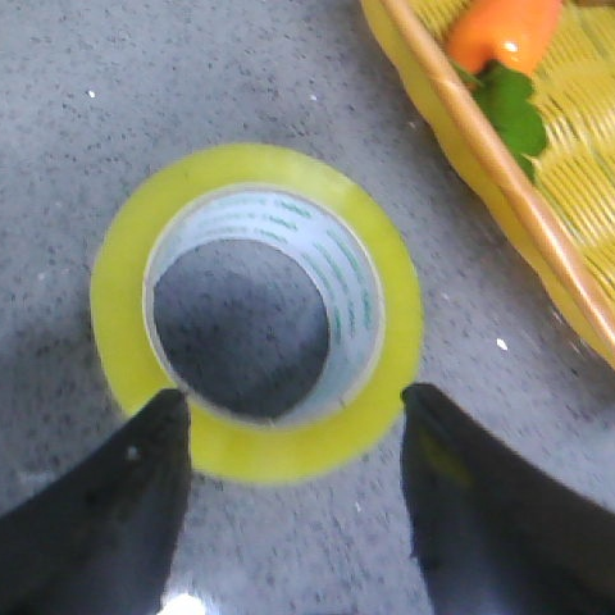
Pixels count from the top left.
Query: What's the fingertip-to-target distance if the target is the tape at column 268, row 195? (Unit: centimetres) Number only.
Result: 12.0
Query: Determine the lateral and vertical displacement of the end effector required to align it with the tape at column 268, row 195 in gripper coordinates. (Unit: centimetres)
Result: left by 0.8 / up by 2.3
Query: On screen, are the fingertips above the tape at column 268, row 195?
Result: no
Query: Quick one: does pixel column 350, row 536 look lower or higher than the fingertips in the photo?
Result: lower
